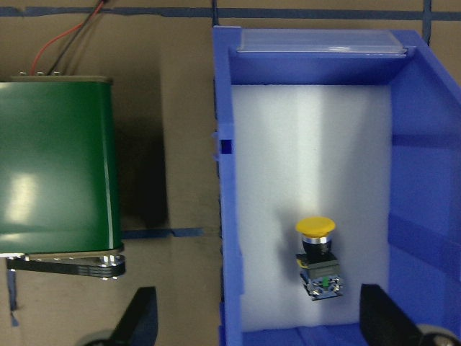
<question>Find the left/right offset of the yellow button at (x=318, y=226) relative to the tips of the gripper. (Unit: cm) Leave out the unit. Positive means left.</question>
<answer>-7.3</answer>
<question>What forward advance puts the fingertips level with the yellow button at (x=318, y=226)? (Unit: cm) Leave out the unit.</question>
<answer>17.2</answer>
